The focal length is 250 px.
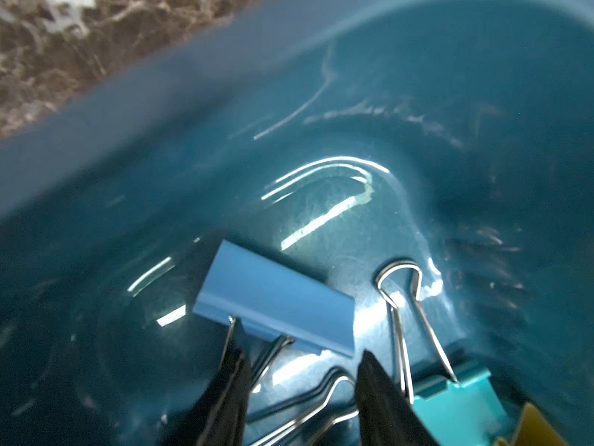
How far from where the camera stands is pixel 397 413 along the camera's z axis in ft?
0.212

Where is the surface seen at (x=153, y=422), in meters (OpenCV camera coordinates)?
(-0.052, 0.068, 0.092)

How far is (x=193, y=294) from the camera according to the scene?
0.289 ft

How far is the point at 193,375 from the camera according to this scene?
0.092 meters

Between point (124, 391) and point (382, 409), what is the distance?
88 mm

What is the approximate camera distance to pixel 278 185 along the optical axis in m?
0.090

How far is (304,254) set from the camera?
0.310ft

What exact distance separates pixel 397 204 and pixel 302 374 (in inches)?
2.87

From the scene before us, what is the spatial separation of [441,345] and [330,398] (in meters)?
0.053

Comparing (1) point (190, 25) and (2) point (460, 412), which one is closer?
(1) point (190, 25)

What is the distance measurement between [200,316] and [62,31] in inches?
3.61

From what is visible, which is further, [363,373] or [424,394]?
[424,394]

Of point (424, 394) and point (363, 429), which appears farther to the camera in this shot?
point (424, 394)

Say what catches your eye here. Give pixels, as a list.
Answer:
- blue clip (275, 305)

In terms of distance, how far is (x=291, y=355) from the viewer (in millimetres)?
96

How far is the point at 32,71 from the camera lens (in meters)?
0.075

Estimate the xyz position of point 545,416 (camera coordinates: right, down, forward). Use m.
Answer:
(0.091, 0.066, 0.090)

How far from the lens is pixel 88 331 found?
0.286 ft
